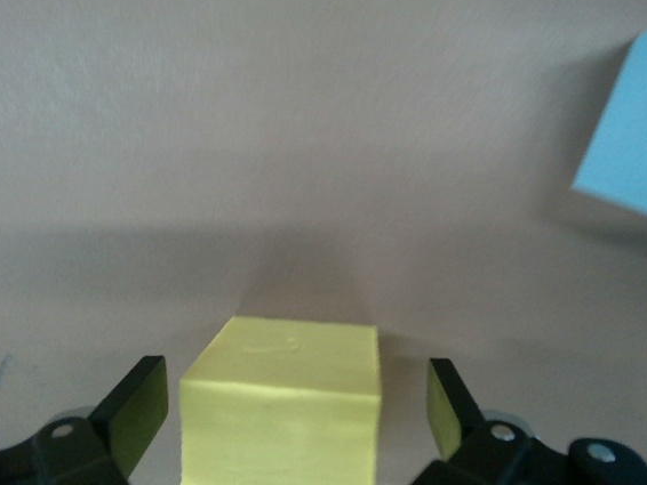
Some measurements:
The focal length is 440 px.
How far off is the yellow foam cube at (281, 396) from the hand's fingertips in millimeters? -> Approximately 42 mm
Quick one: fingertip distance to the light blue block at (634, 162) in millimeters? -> Approximately 138 mm
